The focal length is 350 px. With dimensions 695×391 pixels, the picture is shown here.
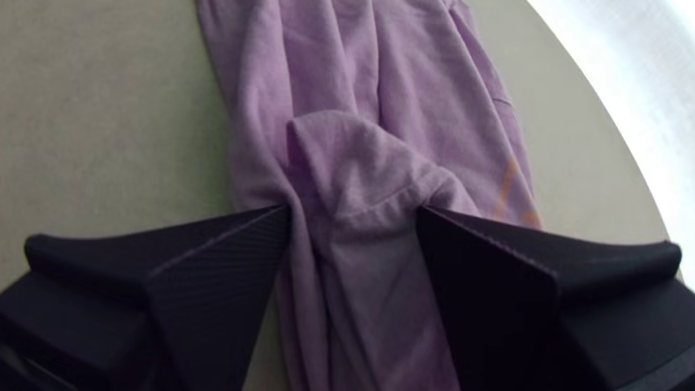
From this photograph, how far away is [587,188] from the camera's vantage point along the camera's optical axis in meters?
0.223

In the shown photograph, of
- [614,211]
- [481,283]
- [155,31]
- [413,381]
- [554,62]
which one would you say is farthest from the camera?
[554,62]

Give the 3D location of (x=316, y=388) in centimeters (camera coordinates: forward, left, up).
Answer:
(10.4, 1.0, -6.7)

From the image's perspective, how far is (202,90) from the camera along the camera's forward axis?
0.145 meters

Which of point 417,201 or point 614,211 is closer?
point 417,201

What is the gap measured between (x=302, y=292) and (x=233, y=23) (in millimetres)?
132

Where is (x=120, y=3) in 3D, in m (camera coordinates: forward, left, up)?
(0.141, 0.132, 0.101)

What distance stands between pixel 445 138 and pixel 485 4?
20.4 centimetres

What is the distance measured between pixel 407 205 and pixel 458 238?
0.029 meters

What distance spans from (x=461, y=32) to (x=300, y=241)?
0.189m

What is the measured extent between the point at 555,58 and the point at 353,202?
30.9 centimetres

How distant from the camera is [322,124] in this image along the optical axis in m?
0.109

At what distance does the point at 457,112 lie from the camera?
170 mm

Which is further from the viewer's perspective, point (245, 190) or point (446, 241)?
point (245, 190)

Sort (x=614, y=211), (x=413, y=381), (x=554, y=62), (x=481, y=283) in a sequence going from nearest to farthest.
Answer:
(x=481, y=283)
(x=413, y=381)
(x=614, y=211)
(x=554, y=62)

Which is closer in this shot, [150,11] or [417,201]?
[417,201]

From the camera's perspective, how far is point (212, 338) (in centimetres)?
6.4

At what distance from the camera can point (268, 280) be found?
0.096 m

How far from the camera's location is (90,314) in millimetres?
40

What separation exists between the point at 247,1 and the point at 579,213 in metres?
0.256

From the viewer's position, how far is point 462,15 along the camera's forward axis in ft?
0.769

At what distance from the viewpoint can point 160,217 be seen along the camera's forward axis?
12.1 cm

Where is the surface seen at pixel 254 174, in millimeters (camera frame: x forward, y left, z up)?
(110, 30, 6)
